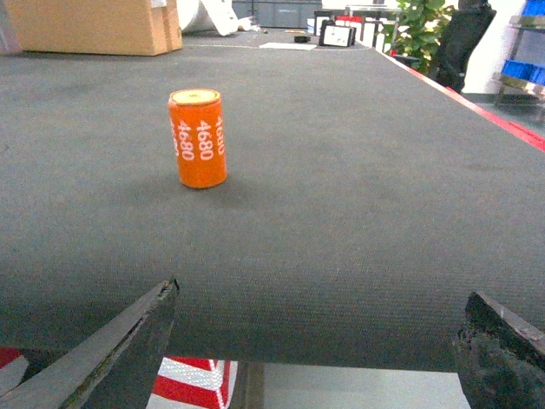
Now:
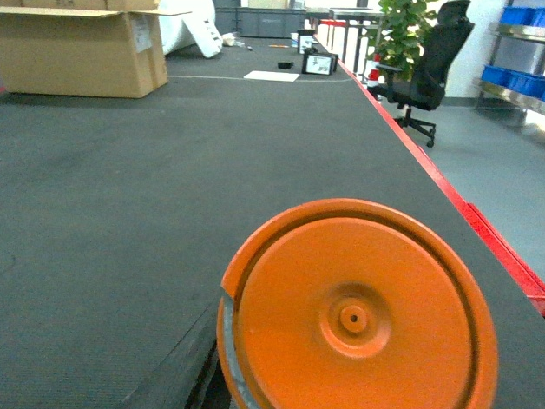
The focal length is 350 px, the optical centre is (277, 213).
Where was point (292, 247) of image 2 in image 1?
moved
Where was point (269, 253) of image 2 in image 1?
moved
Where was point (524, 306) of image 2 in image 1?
out of view
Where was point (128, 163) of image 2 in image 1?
[136, 92]
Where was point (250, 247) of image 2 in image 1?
moved
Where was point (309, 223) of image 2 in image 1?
moved
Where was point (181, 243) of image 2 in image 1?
hidden
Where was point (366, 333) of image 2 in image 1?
out of view
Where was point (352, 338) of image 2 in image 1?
out of view
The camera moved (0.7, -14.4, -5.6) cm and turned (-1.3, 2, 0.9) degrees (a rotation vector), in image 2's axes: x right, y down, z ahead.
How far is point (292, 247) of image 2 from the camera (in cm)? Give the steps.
In image 1: it moved, so can't triangulate
Estimated depth ≈ 6.8 cm
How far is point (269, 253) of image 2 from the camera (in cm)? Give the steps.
In image 1: it moved, so can't triangulate
Estimated depth ≈ 6.9 cm
